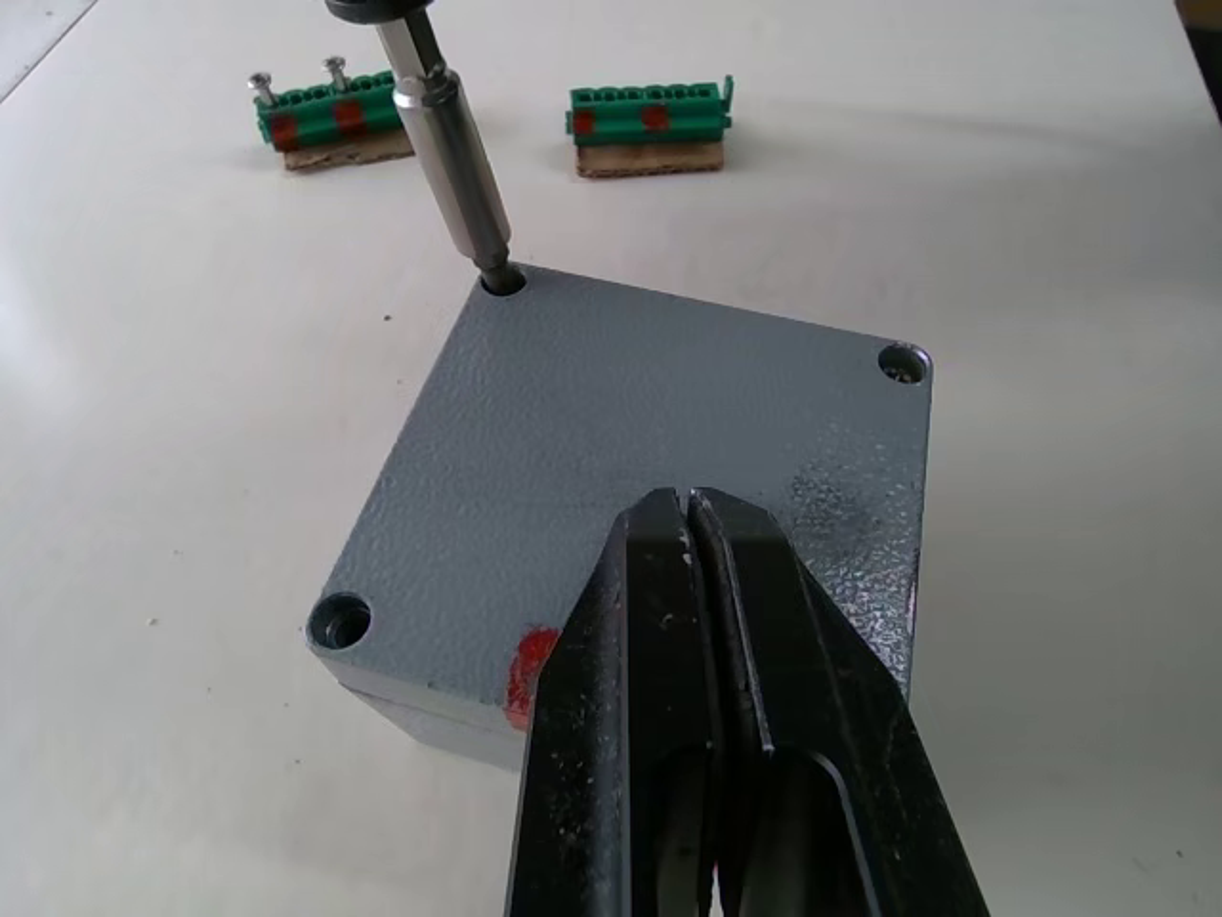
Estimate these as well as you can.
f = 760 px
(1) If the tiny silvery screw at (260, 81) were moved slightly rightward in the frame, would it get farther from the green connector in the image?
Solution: no
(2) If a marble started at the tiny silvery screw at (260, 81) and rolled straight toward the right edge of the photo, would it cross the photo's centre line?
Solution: yes
